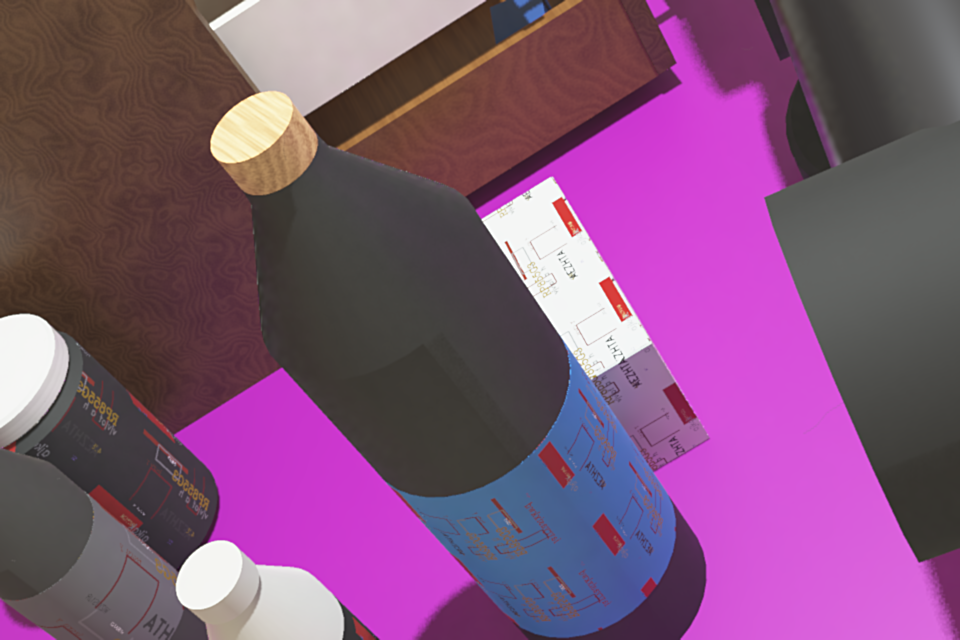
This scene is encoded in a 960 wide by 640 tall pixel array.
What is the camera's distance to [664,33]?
3.080 ft

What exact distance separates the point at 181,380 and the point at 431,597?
0.21 m

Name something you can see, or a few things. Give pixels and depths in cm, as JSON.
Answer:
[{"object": "bottle", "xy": [456, 386], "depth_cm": 55.0}]

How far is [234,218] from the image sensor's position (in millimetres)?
834

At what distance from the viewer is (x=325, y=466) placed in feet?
2.78

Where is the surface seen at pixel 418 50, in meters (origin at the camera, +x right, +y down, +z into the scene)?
(-0.038, -0.168, 1.004)

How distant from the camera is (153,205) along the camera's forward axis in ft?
2.67

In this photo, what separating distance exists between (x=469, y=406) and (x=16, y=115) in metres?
0.32

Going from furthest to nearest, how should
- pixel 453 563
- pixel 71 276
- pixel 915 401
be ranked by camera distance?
pixel 71 276 > pixel 453 563 > pixel 915 401

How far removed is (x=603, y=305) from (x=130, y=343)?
0.928ft

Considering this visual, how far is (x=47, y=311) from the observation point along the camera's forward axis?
2.735ft

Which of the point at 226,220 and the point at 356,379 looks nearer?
the point at 356,379

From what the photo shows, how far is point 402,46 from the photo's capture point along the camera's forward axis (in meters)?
0.83

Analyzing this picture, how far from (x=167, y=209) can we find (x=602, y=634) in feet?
1.04

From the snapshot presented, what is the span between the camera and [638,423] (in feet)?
2.39

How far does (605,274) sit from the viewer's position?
2.402 ft

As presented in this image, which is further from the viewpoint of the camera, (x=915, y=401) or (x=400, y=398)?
(x=400, y=398)

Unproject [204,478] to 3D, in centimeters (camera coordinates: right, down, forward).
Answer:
(-14.7, 8.4, 85.6)
